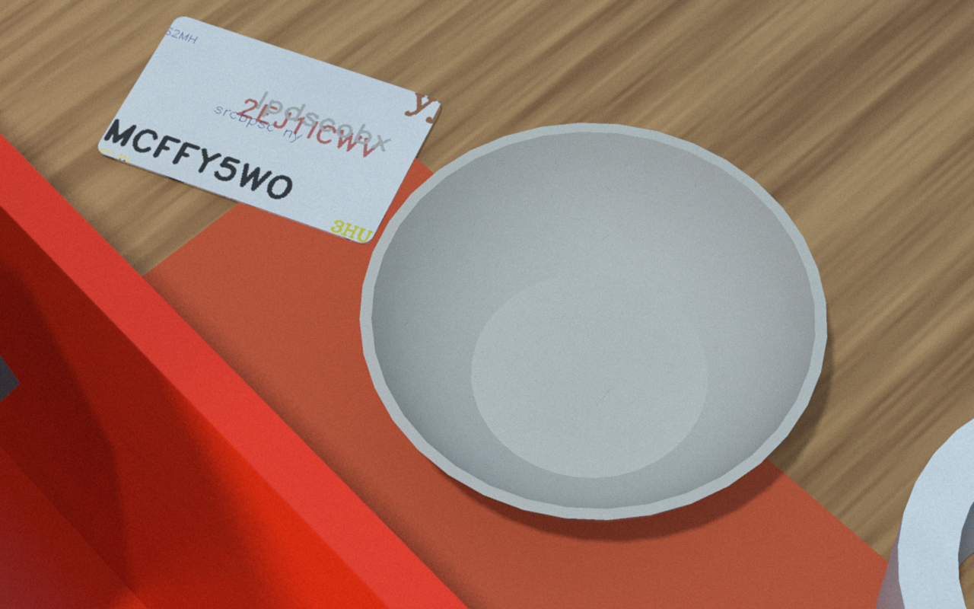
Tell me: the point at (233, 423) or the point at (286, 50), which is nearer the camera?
The closer one is the point at (233, 423).

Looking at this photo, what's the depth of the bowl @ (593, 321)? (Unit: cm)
Close to 64.9 cm.

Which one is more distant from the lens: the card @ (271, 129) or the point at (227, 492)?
The card @ (271, 129) is the farther one.

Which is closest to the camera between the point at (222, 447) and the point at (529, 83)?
The point at (222, 447), it seems.

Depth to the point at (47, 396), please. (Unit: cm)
About 54.4 cm from the camera.

